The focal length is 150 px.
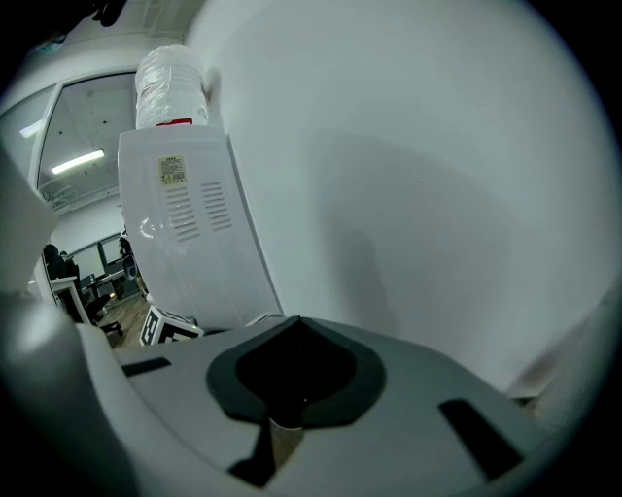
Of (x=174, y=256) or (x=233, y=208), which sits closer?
(x=174, y=256)

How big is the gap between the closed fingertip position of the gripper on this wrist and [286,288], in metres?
0.269

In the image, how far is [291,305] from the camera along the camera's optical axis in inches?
14.95

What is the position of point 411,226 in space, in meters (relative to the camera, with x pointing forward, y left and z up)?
(0.143, -0.116, 0.023)

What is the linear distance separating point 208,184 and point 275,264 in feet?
0.825

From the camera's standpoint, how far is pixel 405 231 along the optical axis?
0.490ft

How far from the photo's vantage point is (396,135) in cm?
11.9

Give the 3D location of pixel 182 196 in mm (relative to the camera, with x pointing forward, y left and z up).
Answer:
(249, 268, 109)

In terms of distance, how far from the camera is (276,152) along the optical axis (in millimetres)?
234

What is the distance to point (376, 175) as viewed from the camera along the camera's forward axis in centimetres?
15.0

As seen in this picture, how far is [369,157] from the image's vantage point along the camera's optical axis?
0.482 ft

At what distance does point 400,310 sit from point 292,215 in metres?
0.234

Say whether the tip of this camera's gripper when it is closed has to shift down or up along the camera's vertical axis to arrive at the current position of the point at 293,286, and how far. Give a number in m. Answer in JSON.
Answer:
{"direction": "down", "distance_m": 0.042}

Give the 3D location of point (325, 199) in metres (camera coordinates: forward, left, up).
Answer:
(0.206, -0.025, 0.069)

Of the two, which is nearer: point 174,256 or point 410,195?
point 410,195

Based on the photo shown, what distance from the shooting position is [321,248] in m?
0.242

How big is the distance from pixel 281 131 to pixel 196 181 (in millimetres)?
219

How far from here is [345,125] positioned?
0.485ft

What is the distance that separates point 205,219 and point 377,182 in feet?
1.114

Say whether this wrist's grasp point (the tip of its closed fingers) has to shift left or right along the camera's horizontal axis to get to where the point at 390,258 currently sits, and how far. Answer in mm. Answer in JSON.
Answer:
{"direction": "right", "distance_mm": 112}

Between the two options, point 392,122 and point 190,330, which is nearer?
point 392,122

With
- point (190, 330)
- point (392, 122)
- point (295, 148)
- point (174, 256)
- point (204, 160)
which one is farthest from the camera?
point (204, 160)

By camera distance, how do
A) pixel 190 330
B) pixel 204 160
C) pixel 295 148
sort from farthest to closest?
1. pixel 204 160
2. pixel 295 148
3. pixel 190 330

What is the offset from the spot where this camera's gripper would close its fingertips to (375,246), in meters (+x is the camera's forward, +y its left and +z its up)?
(0.074, -0.095, 0.054)

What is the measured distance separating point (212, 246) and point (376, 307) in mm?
352

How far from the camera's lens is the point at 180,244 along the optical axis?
0.251 meters

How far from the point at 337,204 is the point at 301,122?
13.8cm
